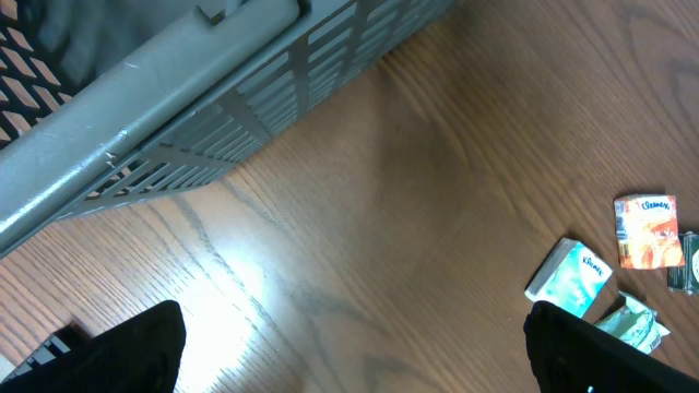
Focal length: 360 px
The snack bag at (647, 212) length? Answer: 0.074 metres.
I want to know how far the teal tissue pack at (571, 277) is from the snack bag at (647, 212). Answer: 0.105 metres.
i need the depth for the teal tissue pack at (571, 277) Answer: 0.344 metres.
